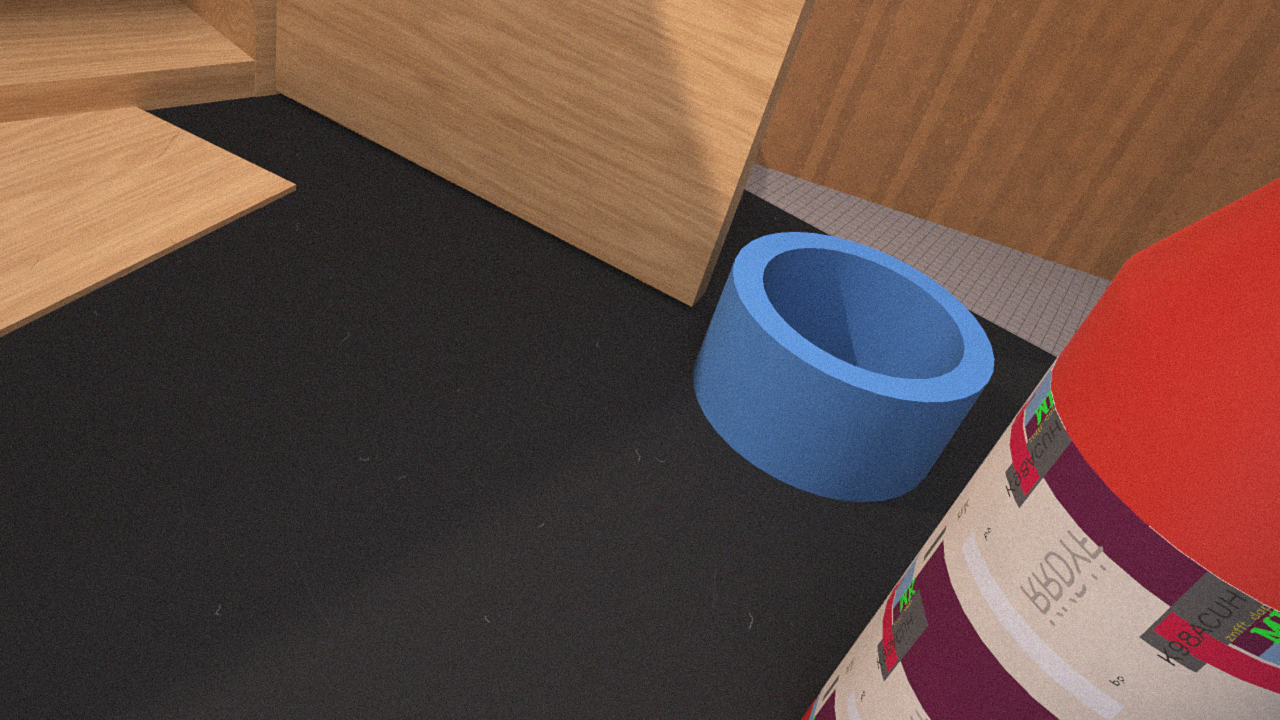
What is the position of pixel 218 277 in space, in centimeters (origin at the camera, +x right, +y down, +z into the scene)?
(-14.8, -2.9, 31.5)

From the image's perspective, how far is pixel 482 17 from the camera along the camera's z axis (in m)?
0.356

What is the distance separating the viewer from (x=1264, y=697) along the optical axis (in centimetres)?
13.3

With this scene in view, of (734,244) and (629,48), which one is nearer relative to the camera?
(629,48)

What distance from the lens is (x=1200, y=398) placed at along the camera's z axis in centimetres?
12.3

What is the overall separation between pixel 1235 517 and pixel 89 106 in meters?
0.413

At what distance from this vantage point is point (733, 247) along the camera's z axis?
0.430 metres

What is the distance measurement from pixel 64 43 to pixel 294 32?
0.301 ft

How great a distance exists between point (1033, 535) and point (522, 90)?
0.279 m

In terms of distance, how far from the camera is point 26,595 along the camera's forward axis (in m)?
0.210

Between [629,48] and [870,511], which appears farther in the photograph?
[629,48]

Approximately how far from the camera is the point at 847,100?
2.629 m

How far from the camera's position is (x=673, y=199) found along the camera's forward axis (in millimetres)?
355

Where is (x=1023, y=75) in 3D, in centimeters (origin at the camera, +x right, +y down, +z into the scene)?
(107.4, -79.6, 250.6)

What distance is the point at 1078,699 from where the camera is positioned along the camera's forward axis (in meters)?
0.147

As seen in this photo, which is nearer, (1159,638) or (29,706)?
(1159,638)

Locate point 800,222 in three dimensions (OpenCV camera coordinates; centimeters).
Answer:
(8.4, -7.2, 47.0)

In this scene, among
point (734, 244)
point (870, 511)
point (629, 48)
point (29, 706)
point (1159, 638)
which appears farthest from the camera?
point (734, 244)

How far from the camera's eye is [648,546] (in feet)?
0.892

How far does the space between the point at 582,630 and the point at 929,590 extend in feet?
0.337

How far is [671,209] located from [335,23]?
172mm

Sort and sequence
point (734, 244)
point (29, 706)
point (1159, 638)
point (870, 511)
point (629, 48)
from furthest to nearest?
point (734, 244) → point (629, 48) → point (870, 511) → point (29, 706) → point (1159, 638)

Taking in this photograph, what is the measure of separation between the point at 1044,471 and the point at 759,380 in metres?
0.154
